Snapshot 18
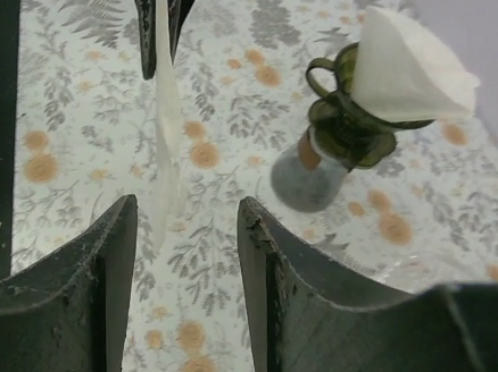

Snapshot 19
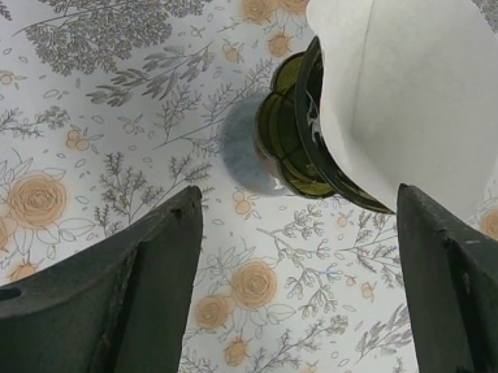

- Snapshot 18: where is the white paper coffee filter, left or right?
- Right
